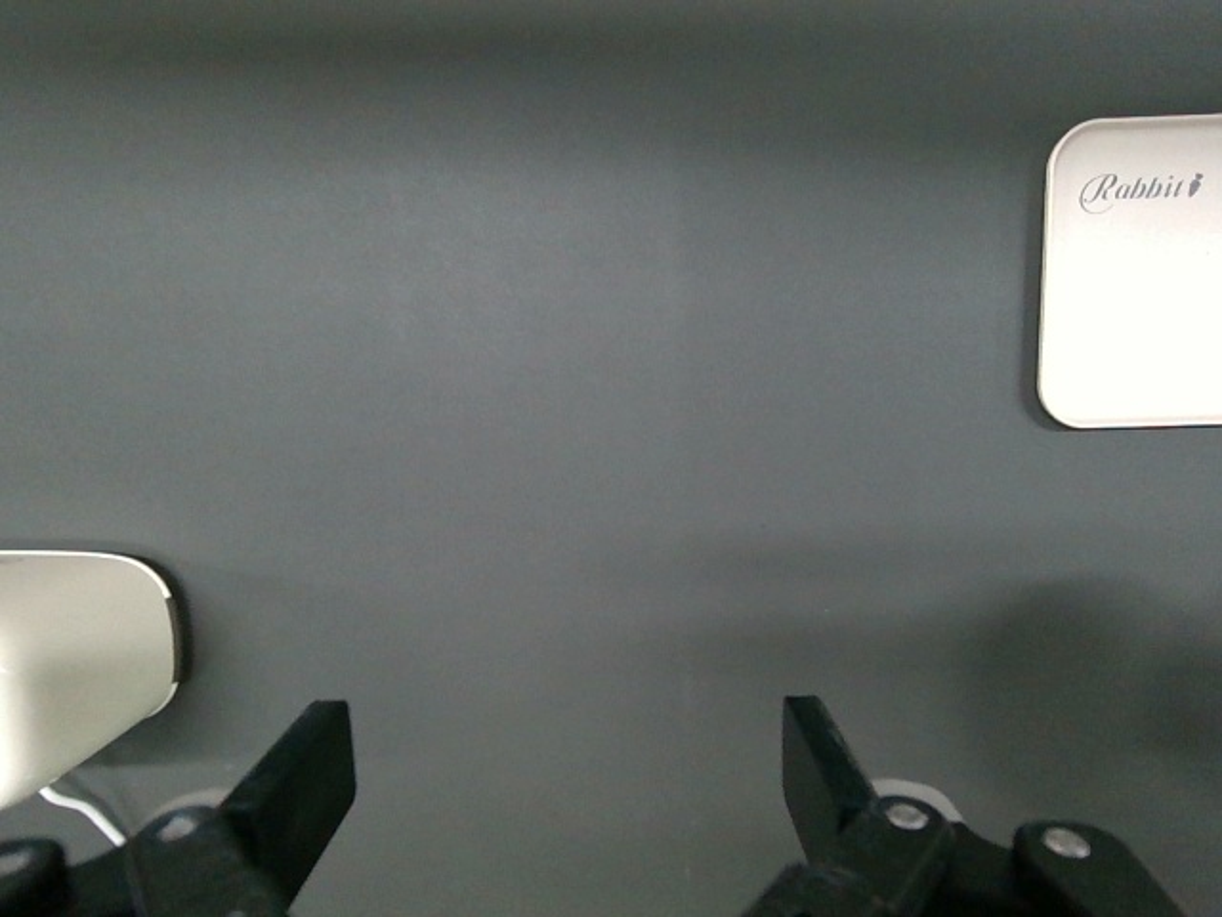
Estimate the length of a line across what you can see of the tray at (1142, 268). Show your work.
Real span ≈ 22.4 cm
Edge pixels: (1128, 119), (1128, 428)
Apparent span = 428 - 119 = 309 px
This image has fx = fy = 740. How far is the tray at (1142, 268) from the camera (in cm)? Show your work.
Distance from the camera = focal length · real span / apparent span = 740 · 22.4 / 309 = 53.6 cm
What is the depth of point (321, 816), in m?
0.14
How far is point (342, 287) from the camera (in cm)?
55.6
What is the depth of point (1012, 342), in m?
0.55
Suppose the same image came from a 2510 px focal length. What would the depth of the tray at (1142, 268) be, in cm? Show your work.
Distance from the camera = focal length · real span / apparent span = 2510 · 22.4 / 309 = 182.0 cm
